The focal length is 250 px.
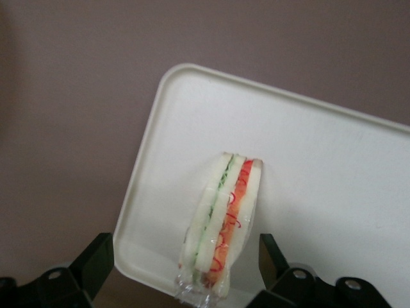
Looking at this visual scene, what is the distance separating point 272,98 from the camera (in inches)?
11.01

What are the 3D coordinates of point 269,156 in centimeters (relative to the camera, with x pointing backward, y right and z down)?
(-28.1, 7.2, 0.0)

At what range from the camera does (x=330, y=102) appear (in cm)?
27.2

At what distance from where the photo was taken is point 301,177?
277 millimetres

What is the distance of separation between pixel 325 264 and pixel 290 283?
0.702 ft

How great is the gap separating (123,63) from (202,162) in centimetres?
15.8

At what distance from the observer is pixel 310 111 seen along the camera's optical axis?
0.274 metres

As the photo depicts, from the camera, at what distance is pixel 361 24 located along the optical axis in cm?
26.6

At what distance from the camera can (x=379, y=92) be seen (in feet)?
0.866

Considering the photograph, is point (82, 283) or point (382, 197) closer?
point (82, 283)

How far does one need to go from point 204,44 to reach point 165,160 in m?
0.144

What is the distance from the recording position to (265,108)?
0.922ft

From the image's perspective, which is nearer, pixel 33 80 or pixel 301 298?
pixel 301 298

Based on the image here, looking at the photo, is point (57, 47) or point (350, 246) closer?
point (350, 246)

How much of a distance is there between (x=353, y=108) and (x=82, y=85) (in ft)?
1.069

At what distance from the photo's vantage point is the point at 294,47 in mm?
277

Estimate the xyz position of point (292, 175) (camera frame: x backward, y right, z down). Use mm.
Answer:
(-278, 96, 20)
